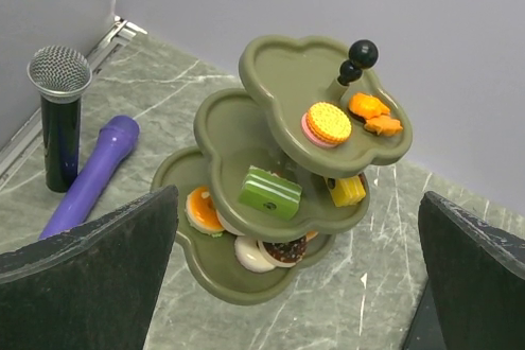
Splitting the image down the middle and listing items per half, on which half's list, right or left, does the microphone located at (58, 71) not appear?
right
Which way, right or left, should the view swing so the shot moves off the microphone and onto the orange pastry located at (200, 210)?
right
